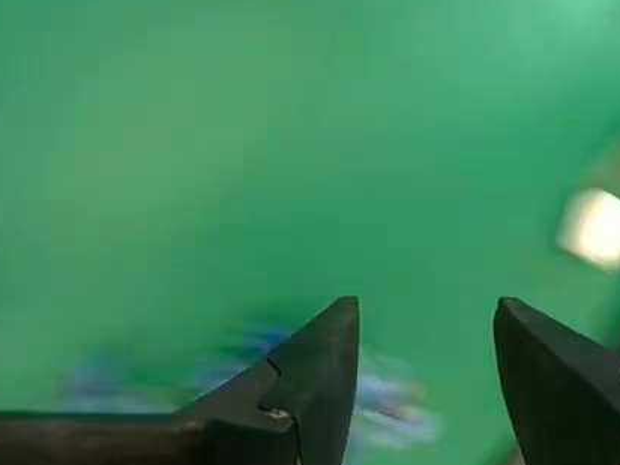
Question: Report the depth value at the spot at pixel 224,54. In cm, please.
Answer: Approx. 25.6 cm.

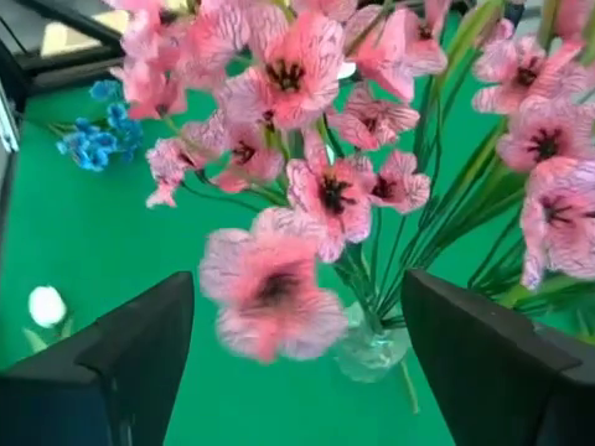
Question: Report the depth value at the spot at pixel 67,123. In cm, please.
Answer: Approx. 59.7 cm.

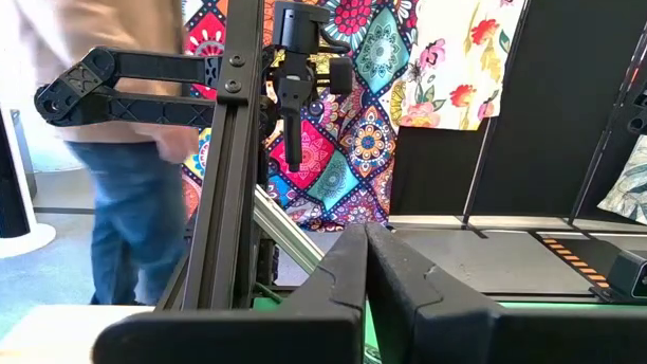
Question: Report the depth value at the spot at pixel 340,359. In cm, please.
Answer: Approx. 3.5 cm.

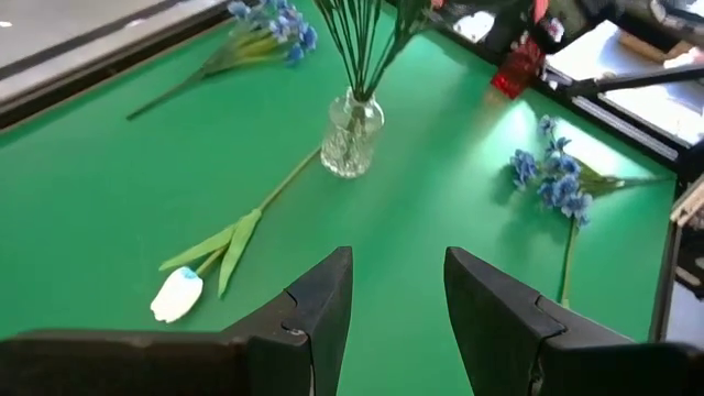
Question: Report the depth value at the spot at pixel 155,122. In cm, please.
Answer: Approx. 43.5 cm.

